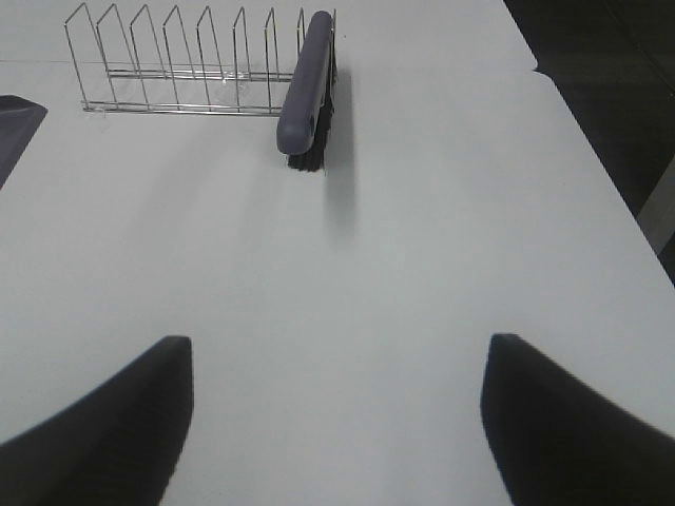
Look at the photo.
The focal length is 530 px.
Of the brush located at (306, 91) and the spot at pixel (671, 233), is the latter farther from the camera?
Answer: Yes.
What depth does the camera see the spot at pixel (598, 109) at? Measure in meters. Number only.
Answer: 2.224
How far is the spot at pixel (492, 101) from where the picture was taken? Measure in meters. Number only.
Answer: 0.666
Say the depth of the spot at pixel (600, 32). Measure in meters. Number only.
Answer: 2.729
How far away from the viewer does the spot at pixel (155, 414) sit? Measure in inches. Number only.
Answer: 3.8
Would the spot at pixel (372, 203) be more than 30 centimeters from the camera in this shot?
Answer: Yes.
